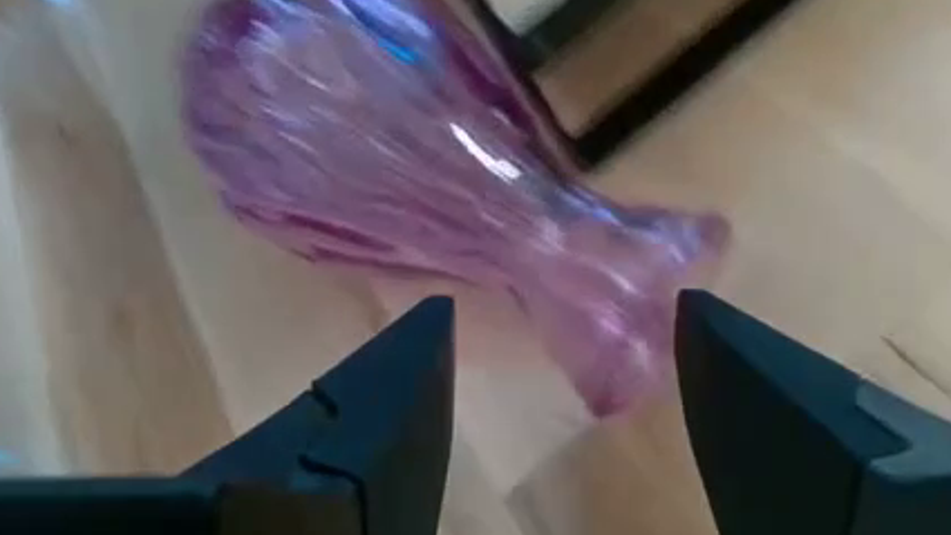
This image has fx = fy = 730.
Query: the pink vase at [363, 130] less than 10 cm from the end effector fingertips
(yes/no)
Result: yes
